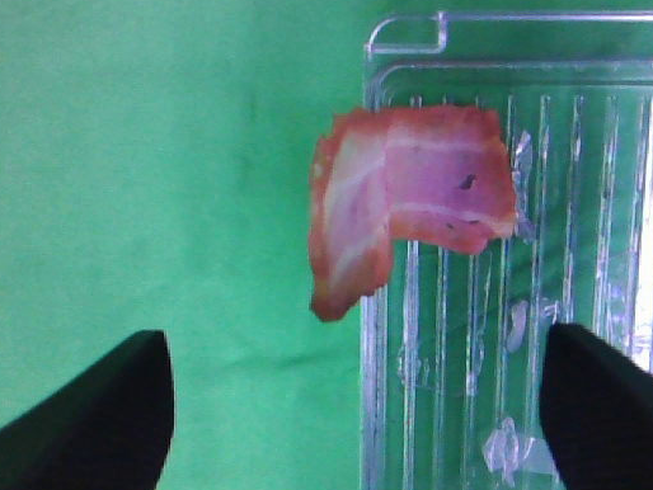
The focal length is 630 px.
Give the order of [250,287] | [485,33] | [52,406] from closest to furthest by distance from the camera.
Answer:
[52,406] < [485,33] < [250,287]

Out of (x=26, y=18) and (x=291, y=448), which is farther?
(x=291, y=448)

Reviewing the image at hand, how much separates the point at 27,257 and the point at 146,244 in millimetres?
43

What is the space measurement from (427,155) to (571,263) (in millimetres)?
65

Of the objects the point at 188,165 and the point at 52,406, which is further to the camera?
the point at 188,165

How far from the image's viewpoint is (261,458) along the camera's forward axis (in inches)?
9.58

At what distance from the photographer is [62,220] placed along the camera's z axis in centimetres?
22.7

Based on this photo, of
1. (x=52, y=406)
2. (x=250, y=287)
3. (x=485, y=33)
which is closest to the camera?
(x=52, y=406)

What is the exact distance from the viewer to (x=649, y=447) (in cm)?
8.3

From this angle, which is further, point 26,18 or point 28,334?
point 28,334

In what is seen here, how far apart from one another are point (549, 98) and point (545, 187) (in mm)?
30

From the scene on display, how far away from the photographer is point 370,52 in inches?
8.15

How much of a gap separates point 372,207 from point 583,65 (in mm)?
104

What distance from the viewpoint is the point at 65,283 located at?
0.232 m

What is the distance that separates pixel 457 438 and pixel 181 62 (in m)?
0.166

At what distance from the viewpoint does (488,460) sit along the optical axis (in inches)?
9.28

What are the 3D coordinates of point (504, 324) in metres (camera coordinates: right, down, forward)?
(0.064, 0.028, 0.225)

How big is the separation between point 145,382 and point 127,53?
0.141m

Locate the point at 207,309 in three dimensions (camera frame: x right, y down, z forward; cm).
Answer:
(-4.3, 2.3, 23.1)

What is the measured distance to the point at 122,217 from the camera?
0.738 ft

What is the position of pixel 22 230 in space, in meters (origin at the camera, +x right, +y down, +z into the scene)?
(-0.107, -0.005, 0.228)

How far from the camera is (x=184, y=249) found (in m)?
0.226

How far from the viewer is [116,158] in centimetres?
22.0
